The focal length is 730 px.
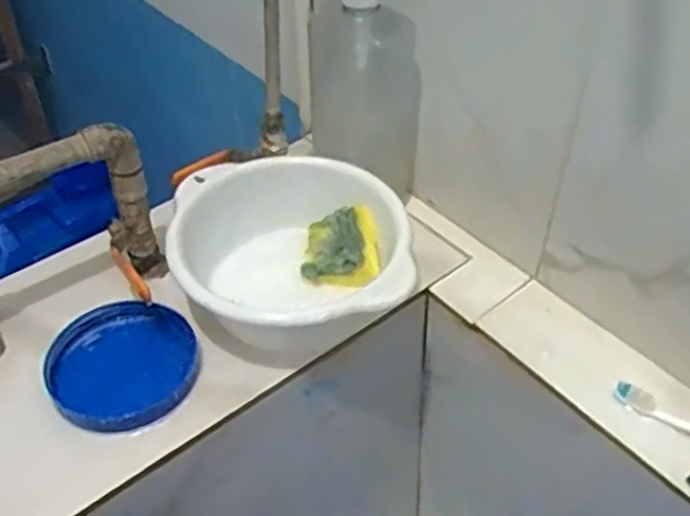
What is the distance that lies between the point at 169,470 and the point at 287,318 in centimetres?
14.9

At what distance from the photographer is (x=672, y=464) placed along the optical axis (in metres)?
0.553

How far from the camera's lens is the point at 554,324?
0.650 metres

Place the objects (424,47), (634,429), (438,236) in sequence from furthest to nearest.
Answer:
(438,236)
(424,47)
(634,429)

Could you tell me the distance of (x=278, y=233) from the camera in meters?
0.714

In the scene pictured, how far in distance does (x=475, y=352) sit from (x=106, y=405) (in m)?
0.362

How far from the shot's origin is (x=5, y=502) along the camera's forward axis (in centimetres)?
53.8

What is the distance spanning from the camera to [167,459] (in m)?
0.565

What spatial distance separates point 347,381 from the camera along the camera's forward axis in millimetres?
662

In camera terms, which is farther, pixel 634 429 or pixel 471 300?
pixel 471 300

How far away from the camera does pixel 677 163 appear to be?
1.694 feet

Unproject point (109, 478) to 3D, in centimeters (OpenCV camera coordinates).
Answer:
(-17.6, 16.5, 54.6)

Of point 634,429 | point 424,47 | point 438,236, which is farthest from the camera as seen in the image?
point 438,236

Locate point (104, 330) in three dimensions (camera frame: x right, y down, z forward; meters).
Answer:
(-0.210, 0.063, 0.639)

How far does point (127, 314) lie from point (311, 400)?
0.587ft

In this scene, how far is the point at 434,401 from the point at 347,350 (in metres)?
0.171

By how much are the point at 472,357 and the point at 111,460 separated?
36.4 cm

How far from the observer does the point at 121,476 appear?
54.8cm

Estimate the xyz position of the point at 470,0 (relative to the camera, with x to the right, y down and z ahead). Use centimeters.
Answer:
(10.9, -22.4, 63.6)

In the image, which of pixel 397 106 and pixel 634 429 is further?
pixel 397 106

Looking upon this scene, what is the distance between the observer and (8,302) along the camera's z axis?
673 mm

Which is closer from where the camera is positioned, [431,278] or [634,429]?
[634,429]

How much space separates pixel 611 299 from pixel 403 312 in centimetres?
18.0
